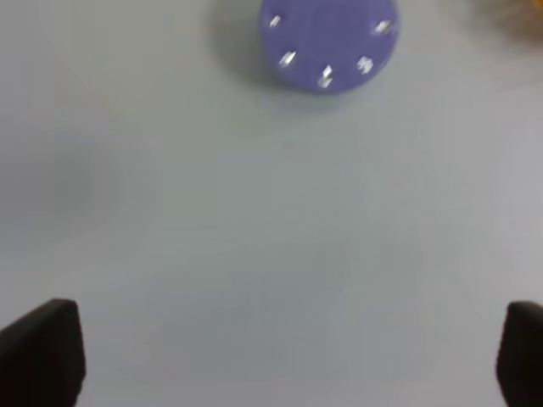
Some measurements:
required lateral move for the short purple-lidded round container at column 327, row 38: Right.
the short purple-lidded round container at column 327, row 38 forward offset from fingertips along the tool axis: 0.211 m.
